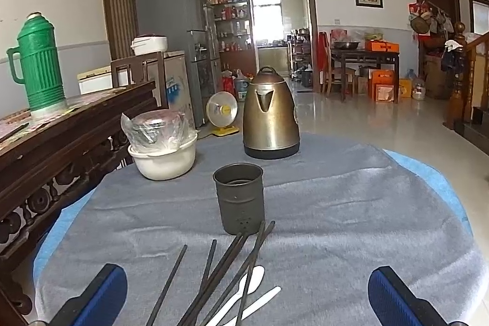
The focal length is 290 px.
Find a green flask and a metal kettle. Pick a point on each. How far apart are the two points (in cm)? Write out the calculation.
Green flask: at (37, 47), depth ≈ 62.3 cm
Metal kettle: at (270, 126), depth ≈ 73.2 cm
Gap in the image plane ≈ 72.1 cm
Depth gap = 73.2 - 62.3 = 10.9 cm
Total distance = √(gap in the image plane² + depth gap²) = √(72.1² + 10.9²) = 72.9 cm
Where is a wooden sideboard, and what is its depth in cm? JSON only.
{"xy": [13, 192], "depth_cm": 45.8}
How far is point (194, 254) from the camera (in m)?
0.456
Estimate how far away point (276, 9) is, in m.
4.292
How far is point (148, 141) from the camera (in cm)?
65.7
